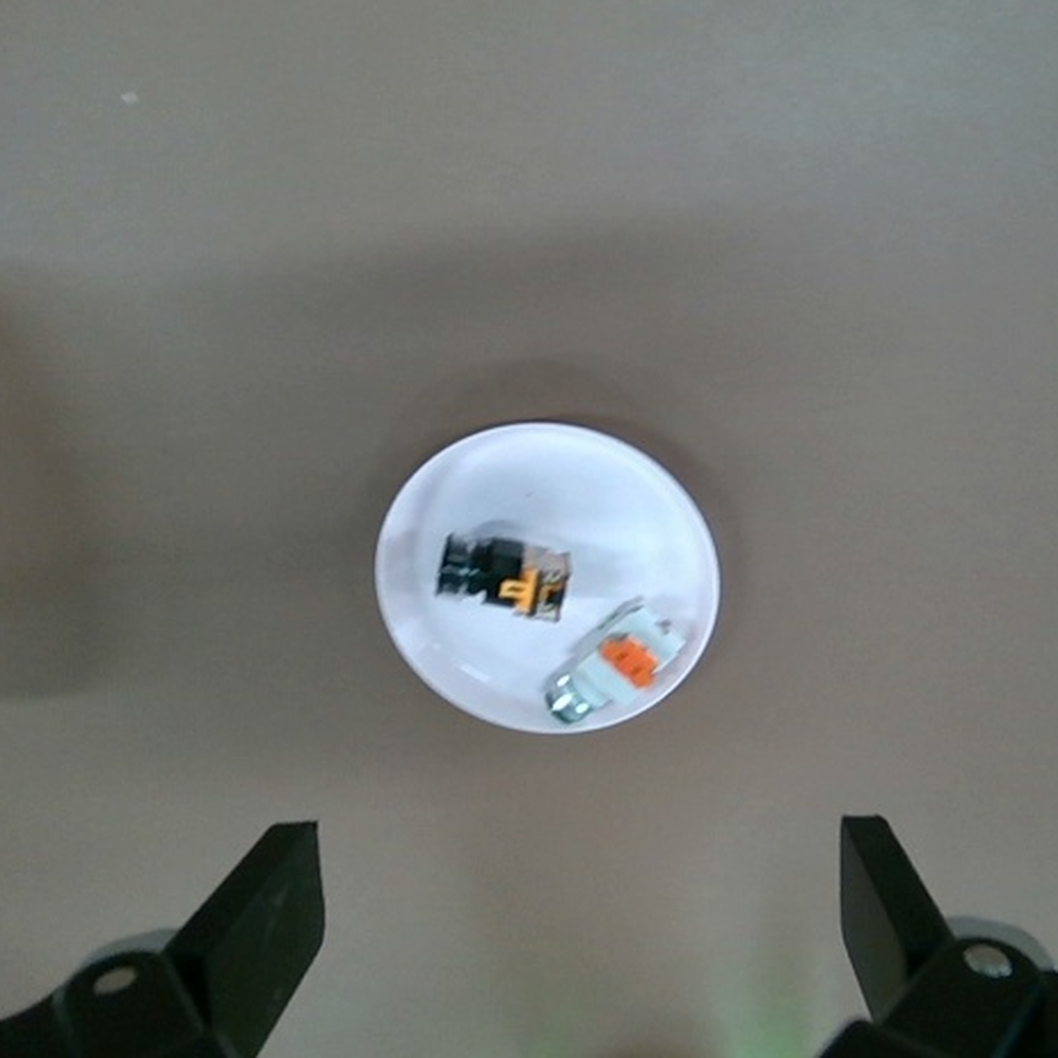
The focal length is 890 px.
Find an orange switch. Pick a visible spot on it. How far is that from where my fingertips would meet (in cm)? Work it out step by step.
Where the fingertips would meet: at (579, 835), depth ~ 16.4 cm
Orange switch: at (499, 574), depth ~ 45.8 cm
Ahead = object depth - fingertip depth = 45.8 - 16.4 = 29.4 cm
Right of the fingertips ~ -6.1 cm
Down from the fingertips ~ -2.8 cm
Straight-line distance = sqrt(ahead**2 + right**2 + down**2) = sqrt(29.4**2 + (-6.1)**2 + (-2.8)**2) = 30.2 cm
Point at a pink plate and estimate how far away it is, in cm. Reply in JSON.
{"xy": [670, 533], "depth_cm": 48.0}
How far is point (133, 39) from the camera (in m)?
0.405
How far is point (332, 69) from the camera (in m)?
0.406
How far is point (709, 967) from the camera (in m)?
0.598
